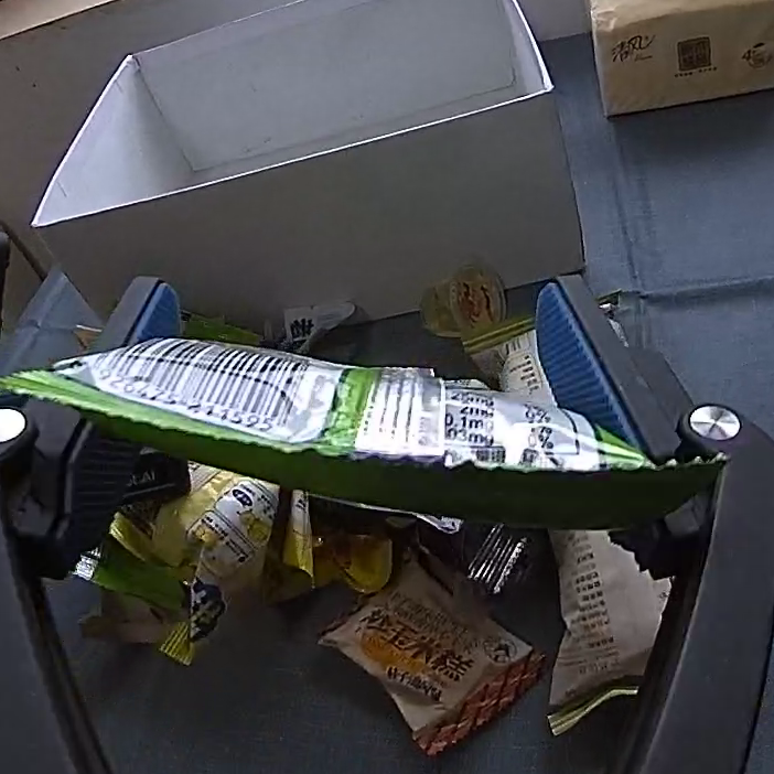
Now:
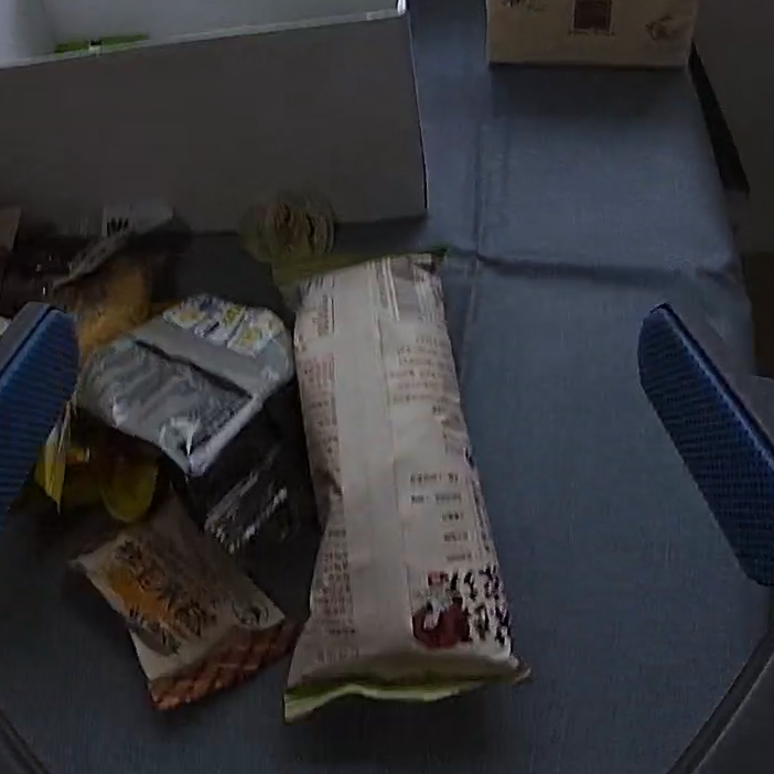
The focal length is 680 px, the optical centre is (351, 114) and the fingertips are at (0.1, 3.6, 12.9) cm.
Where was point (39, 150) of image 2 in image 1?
[214, 268]
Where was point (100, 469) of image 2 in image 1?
[336, 551]
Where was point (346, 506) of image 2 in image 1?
[587, 534]
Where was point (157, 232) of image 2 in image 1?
[341, 326]
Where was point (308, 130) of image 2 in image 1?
[475, 211]
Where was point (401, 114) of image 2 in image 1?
[555, 180]
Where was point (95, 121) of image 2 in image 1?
[271, 234]
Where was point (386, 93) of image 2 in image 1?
[539, 164]
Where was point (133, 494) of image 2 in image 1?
[372, 568]
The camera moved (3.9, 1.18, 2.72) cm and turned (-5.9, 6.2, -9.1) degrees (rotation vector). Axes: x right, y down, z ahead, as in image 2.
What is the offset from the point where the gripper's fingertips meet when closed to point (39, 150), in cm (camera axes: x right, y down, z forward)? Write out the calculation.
Match in image 1: (214, 268)
Lens distortion: too large to triangulate
Depth ≈ 31.9 cm
Right of the camera ≈ -15.9 cm
Down from the camera ≈ 1.8 cm
From the fingertips = (right, down, depth) − fingertips = (-15.9, 1.8, 31.9) − (0.1, 3.6, 12.9) = (-16.0, -1.8, 19.0) cm
Would closing now pinch that exact spot? no
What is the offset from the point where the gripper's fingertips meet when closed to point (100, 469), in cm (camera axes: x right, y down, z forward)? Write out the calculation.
Match in image 1: (336, 551)
Lens distortion: too large to triangulate
Depth ≈ 22.2 cm
Right of the camera ≈ -9.6 cm
Down from the camera ≈ 13.6 cm
From the fingertips = (right, down, depth) − fingertips = (-9.6, 13.6, 22.2) − (0.1, 3.6, 12.9) = (-9.7, 10.0, 9.3) cm
Would closing now pinch that exact spot? no
